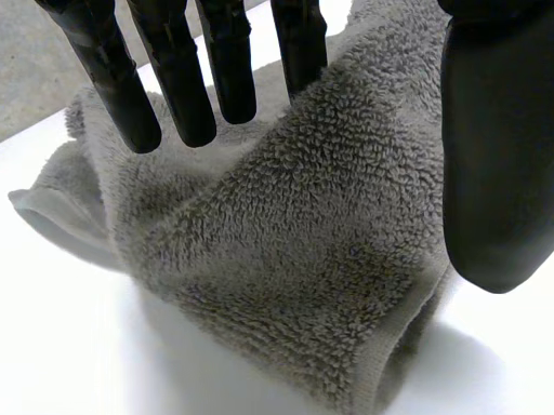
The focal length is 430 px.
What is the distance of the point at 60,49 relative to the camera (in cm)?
63.0

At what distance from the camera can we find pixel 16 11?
0.588 meters

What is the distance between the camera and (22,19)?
1.949 feet

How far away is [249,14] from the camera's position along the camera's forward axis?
773mm

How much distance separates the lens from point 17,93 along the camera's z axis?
61.2 centimetres
